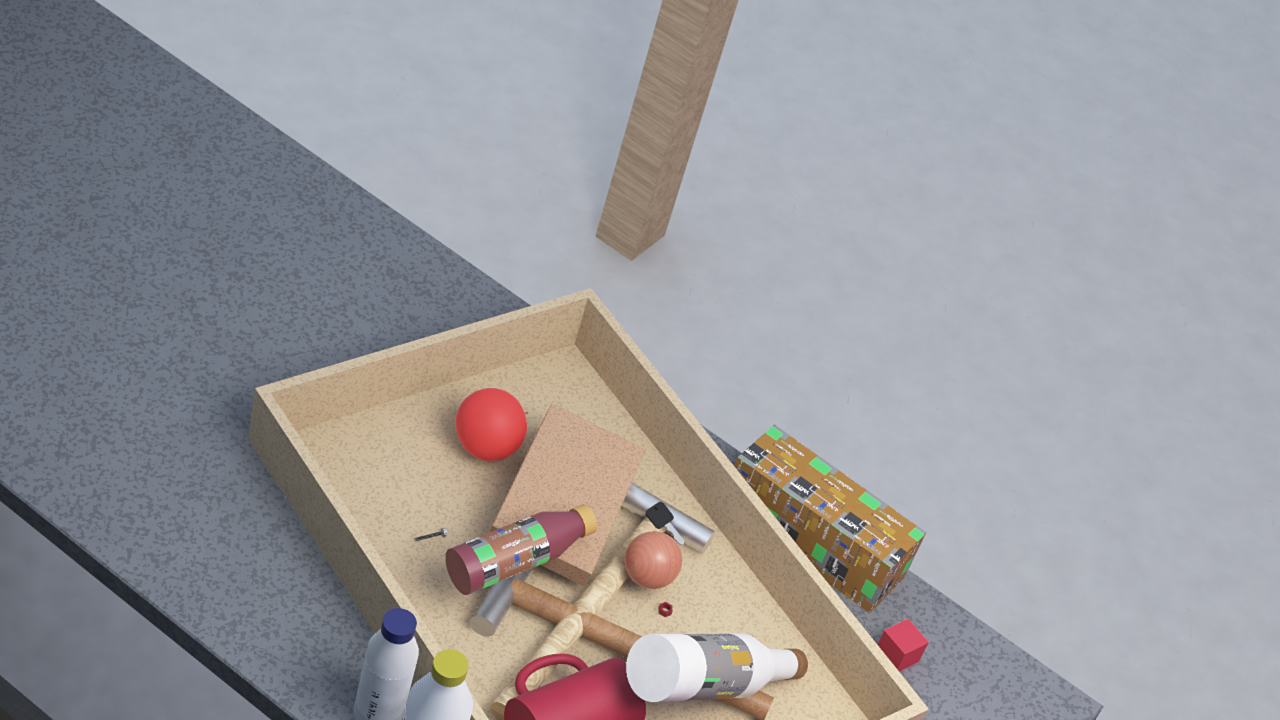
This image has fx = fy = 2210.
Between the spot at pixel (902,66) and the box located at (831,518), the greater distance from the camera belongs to the spot at pixel (902,66).
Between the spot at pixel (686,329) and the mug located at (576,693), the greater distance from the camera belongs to the spot at pixel (686,329).
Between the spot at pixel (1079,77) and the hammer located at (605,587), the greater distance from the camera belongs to the spot at pixel (1079,77).
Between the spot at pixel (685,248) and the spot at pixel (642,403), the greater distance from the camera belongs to the spot at pixel (685,248).
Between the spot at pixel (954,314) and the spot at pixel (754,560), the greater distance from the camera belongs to the spot at pixel (954,314).
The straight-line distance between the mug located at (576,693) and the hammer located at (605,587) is 0.2 m.
